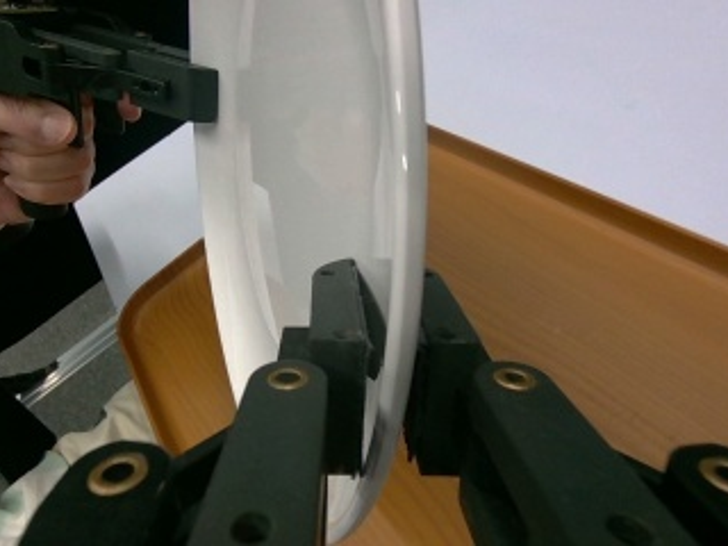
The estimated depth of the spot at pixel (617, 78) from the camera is 34.9 centimeters.
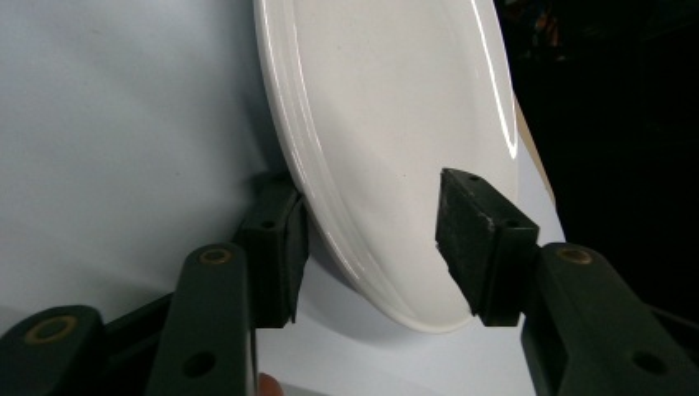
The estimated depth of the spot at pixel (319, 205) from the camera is 8.8 centimeters.
